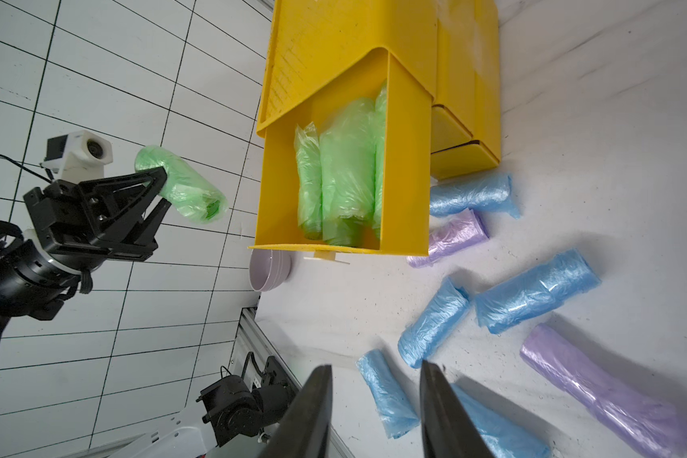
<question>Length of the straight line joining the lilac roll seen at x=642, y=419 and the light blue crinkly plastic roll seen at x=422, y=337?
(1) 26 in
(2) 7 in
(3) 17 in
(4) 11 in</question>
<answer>(2)</answer>
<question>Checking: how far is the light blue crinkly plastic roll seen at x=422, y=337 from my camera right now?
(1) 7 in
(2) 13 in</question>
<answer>(2)</answer>
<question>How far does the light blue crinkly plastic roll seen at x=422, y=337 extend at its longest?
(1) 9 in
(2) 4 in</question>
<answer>(2)</answer>
